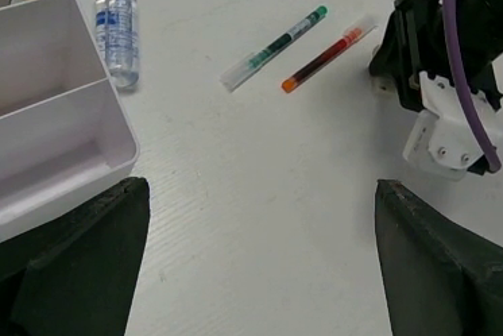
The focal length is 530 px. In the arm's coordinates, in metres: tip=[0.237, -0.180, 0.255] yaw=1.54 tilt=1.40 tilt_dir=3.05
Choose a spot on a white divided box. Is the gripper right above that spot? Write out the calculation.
White divided box: at (55, 145)
Where the gripper would land: (137, 322)
Error right in the image ~ -0.072 m
Error up in the image ~ 0.105 m
Image right, in the arm's axes = (cos(yaw), sin(yaw)) = (cos(1.54), sin(1.54)) = (0.031, 1.000)
Image up, in the arm's axes = (-sin(yaw), cos(yaw)) = (-1.000, 0.031)
Move = error right * image right + error up * image up = -0.072 * (0.031, 1.000) + 0.105 * (-1.000, 0.031) = (-0.107, -0.069) m
Goal = tip + move = (0.237, -0.180) + (-0.107, -0.069) = (0.130, -0.249) m
Distance to move = sqrt((-0.107)**2 + (-0.069)**2) = 0.127 m
Lined up (within 0.02 m)? 0.127 >= 0.02, so no
